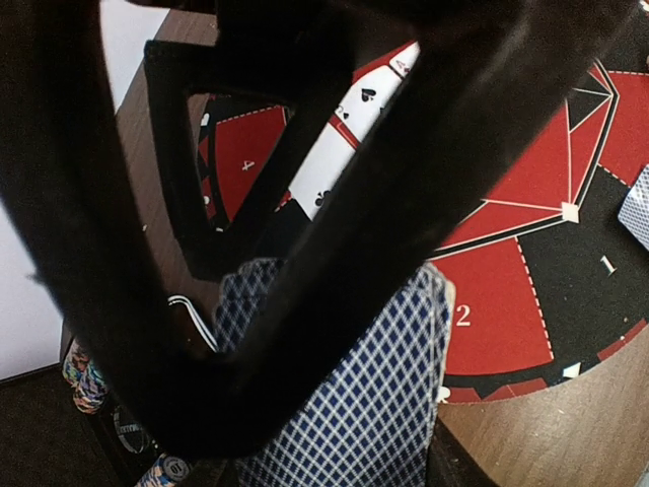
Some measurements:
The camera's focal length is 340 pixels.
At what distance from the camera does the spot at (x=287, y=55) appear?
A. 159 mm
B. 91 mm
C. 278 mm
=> B. 91 mm
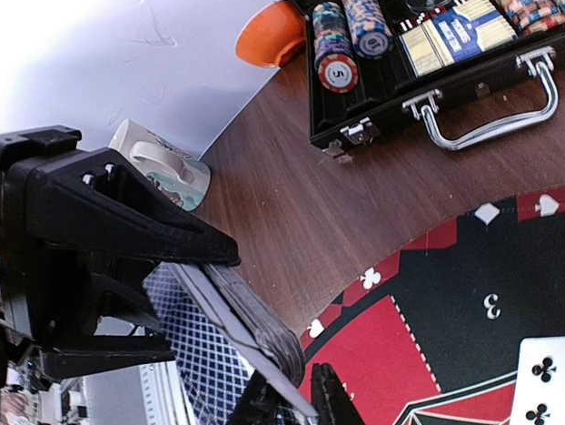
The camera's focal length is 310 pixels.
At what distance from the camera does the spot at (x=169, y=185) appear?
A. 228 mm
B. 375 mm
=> B. 375 mm
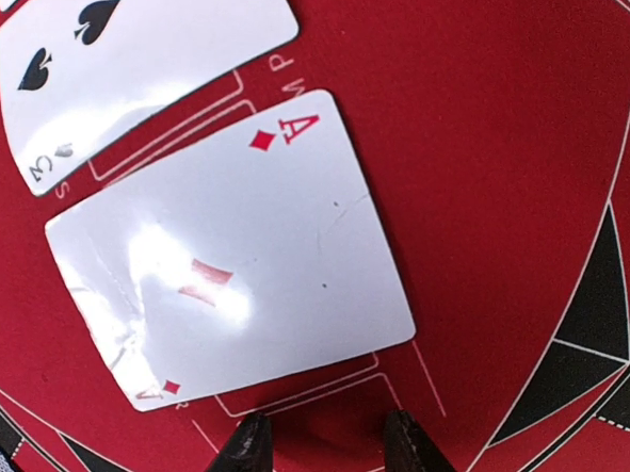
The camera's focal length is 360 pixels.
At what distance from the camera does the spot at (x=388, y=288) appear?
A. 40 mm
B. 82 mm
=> B. 82 mm
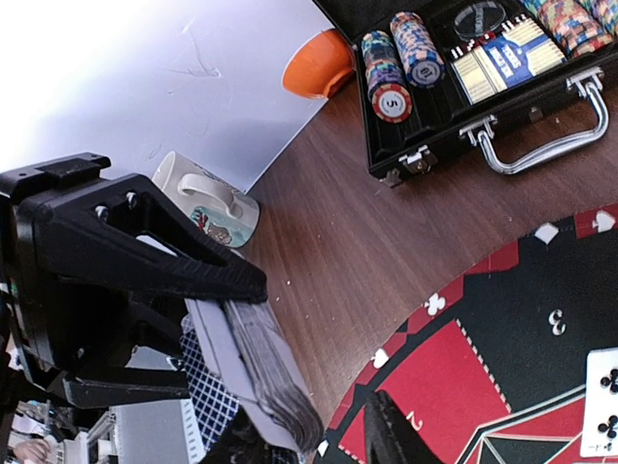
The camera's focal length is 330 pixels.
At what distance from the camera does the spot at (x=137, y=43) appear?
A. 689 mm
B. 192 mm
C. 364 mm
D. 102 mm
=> C. 364 mm
